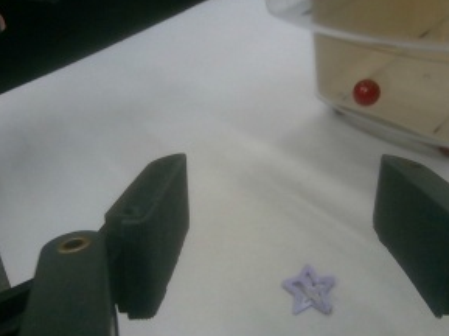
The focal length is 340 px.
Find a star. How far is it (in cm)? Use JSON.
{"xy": [309, 290], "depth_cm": 18.9}
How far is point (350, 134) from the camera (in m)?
0.281
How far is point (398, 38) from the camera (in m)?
0.151
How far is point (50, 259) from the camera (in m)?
0.061
